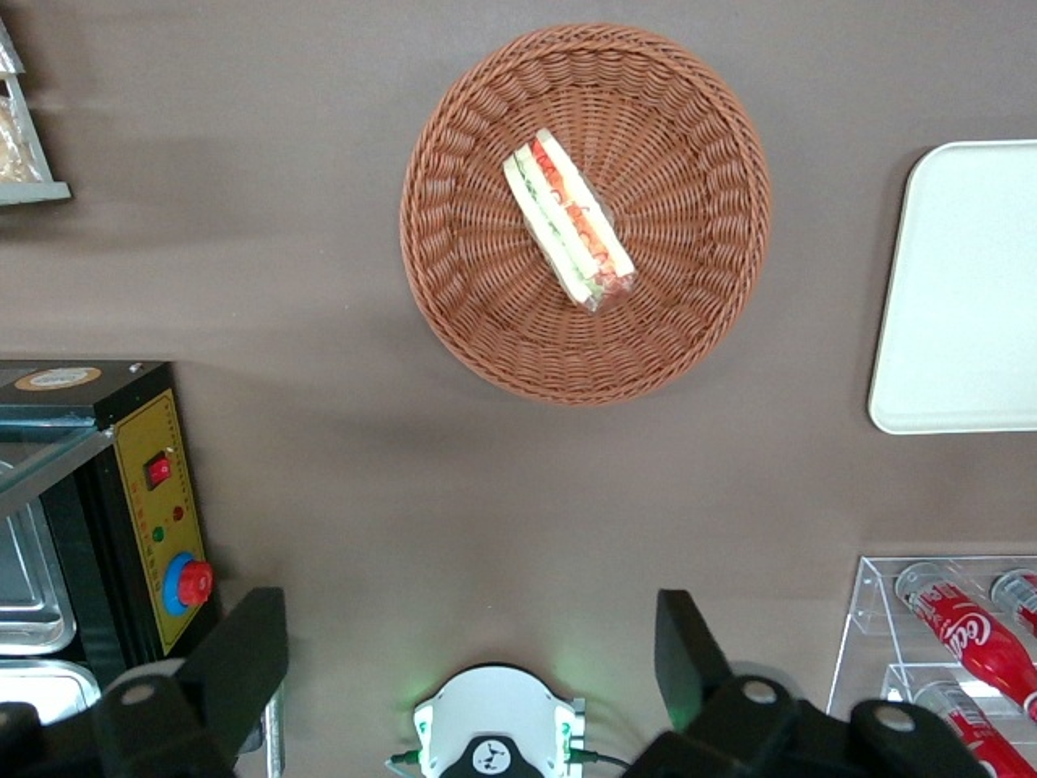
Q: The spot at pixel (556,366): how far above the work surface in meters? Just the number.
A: 0.031
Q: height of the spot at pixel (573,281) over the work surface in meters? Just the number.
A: 0.122
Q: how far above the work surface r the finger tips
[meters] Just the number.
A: 0.431
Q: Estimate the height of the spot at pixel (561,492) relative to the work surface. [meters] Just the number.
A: 0.000
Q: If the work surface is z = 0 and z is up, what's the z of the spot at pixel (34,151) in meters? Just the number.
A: 0.029
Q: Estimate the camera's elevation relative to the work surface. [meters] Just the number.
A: 0.565
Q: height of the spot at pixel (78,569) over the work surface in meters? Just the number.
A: 0.135
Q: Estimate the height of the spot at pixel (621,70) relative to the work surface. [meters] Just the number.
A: 0.031
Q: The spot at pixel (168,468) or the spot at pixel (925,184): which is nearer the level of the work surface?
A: spot at pixel (925,184)
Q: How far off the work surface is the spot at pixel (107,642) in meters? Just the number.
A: 0.135
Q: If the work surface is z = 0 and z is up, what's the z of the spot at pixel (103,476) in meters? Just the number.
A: 0.128
